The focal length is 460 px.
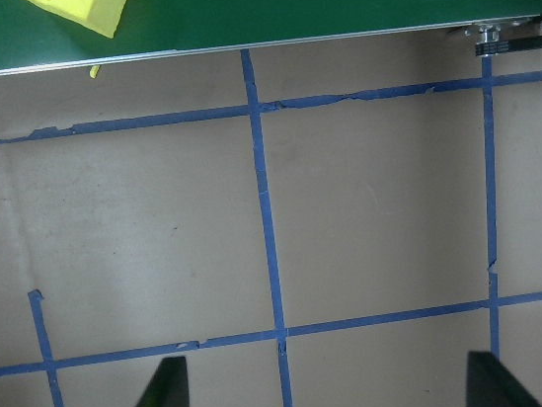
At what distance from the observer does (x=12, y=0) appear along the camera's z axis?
0.37 m

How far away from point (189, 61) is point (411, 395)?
43.8 centimetres

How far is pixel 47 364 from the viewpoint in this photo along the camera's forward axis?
498 mm

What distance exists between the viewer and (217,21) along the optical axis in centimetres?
37.1

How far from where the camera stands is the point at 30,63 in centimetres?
37.4

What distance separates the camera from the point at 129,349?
498 mm

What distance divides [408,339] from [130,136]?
368mm

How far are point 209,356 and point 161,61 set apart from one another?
0.31 meters

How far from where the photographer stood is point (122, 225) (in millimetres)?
473

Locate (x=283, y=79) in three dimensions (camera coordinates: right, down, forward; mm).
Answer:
(13, -123, 451)

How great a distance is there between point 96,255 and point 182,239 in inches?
3.50

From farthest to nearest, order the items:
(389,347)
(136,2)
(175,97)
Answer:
(389,347) → (175,97) → (136,2)

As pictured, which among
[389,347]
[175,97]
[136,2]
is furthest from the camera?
[389,347]

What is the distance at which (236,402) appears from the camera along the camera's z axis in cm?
51.4

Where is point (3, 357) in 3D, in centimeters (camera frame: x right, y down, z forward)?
(-28.2, 16.2, 49.5)

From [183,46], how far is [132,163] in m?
0.14

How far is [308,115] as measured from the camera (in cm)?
45.8

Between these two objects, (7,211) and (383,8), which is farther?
(7,211)

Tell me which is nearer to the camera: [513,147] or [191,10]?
[191,10]

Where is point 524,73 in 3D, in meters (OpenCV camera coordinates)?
(0.262, -0.134, 0.457)

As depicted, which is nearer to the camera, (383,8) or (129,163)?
(383,8)

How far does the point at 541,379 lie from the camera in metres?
0.52

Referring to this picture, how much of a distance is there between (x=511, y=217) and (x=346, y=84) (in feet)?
0.76
